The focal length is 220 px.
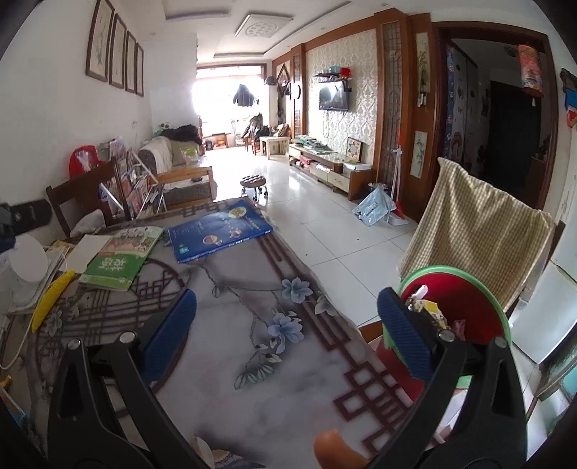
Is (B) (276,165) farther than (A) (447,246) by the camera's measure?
Yes

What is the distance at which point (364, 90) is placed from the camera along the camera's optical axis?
2.313m

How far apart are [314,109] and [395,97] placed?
6.179 ft

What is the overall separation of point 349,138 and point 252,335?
9.942 feet

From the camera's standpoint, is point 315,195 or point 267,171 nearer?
point 315,195

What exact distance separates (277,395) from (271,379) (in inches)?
1.07

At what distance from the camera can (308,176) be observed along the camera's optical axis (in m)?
3.452

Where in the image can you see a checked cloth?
[480, 231]

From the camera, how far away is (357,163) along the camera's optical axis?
104.53 inches

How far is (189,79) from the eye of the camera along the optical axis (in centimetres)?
272.6

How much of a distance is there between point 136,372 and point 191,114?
152.64 inches

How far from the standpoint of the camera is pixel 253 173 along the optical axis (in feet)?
11.878

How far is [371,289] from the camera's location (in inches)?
53.74

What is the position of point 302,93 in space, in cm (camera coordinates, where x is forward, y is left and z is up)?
(356.8, -28.1, 244.3)

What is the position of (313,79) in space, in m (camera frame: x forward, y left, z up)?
(3.239, -0.454, 2.560)

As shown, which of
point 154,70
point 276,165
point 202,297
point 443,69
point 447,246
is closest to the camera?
point 202,297

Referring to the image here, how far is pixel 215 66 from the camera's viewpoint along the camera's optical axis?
3.910 meters

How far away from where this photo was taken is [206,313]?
346 mm
